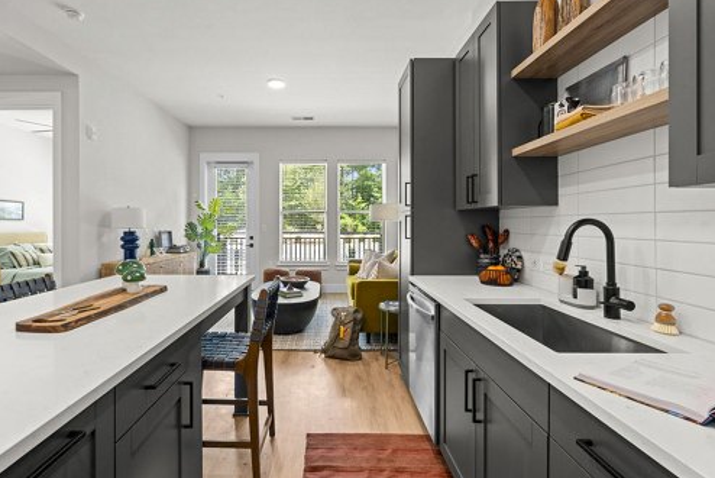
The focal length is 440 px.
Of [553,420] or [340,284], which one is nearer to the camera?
[553,420]

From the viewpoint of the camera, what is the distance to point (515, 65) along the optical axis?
88.3 inches

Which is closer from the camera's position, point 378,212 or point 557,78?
point 557,78

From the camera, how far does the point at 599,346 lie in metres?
1.56

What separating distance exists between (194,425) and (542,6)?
7.35ft

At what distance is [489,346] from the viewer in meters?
1.50

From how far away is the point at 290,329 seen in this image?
4659 millimetres

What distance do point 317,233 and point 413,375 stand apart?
5091mm

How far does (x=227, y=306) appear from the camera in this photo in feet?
6.40

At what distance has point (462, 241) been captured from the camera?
2956mm

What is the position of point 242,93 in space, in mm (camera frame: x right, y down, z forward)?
(-1495, -1875, 5572)

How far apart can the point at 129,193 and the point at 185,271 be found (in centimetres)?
147

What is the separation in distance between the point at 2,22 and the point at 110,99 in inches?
61.9

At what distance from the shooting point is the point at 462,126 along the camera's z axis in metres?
2.83

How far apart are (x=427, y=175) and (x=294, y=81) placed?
2.90 metres

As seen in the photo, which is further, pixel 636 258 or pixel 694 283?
pixel 636 258

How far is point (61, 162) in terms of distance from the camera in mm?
4085

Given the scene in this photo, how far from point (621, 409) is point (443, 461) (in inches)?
66.2

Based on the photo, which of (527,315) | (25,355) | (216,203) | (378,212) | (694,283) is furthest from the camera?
(216,203)

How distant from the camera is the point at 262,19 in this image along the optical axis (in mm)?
3569

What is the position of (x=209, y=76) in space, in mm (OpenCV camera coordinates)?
(-1703, -1859, 4912)

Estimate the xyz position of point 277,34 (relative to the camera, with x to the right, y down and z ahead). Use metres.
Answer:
(-0.72, -1.81, 3.84)

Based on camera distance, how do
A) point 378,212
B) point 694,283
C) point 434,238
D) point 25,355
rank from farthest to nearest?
point 378,212 > point 434,238 > point 694,283 > point 25,355
